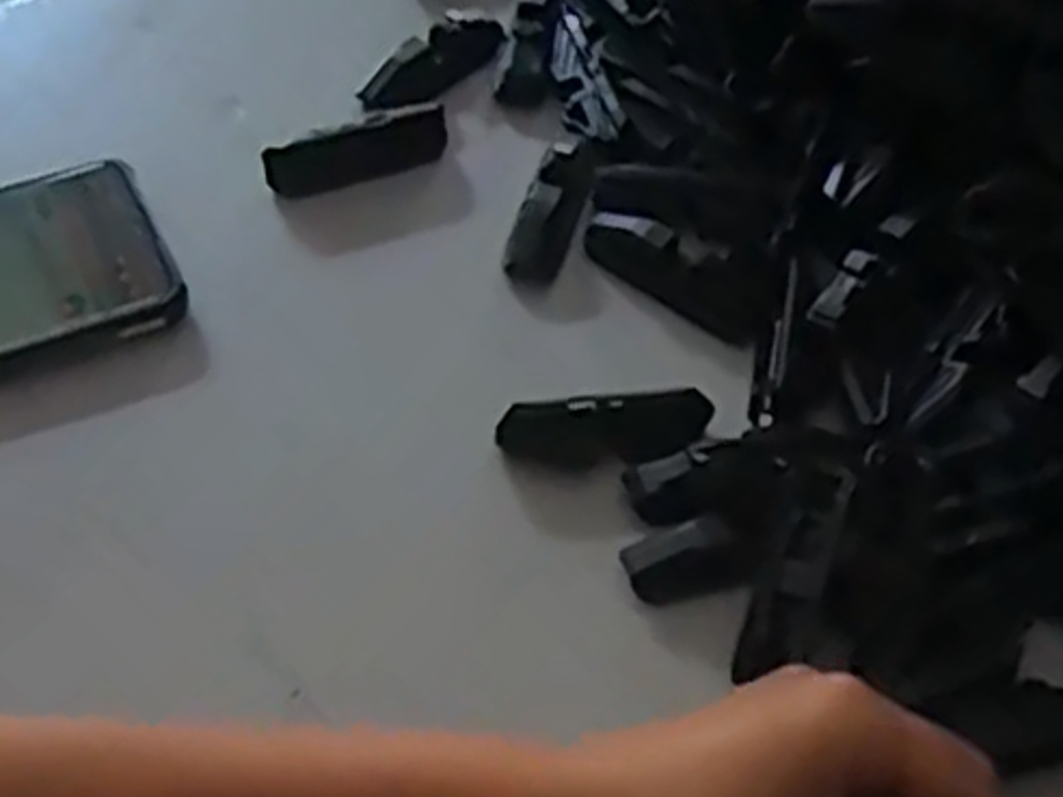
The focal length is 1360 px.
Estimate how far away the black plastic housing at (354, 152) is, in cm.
52.3
